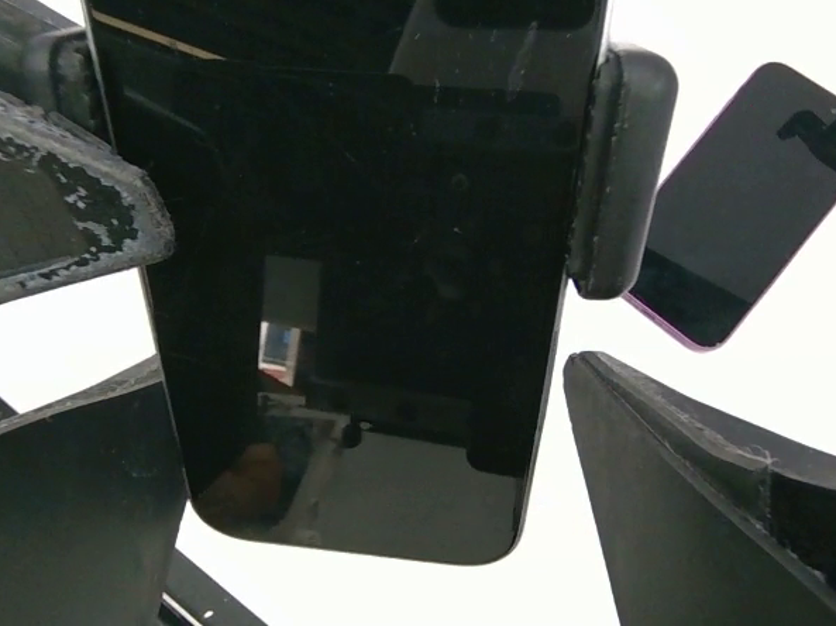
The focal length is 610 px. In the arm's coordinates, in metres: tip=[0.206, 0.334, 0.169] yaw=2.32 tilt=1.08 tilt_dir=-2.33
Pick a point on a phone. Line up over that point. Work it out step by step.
Phone: at (355, 231)
Where the gripper would land: (388, 359)
Offset right in the picture ≈ 0.003 m
Offset up in the picture ≈ 0.012 m
Picture right, in the arm's axes = (cos(yaw), sin(yaw)) = (cos(2.32), sin(2.32)) = (-0.681, 0.732)
Picture up, in the arm's axes = (-sin(yaw), cos(yaw)) = (-0.732, -0.681)
Move = offset right * picture right + offset up * picture up = 0.003 * (-0.681, 0.732) + 0.012 * (-0.732, -0.681) = (-0.011, -0.006) m
Target = tip + move = (0.206, 0.334) + (-0.011, -0.006) = (0.195, 0.328) m
Distance to move = sqrt((-0.011)^2 + (-0.006)^2) = 0.013 m
Lined up already (within 0.02 m)? 0.013 < 0.02, so yes
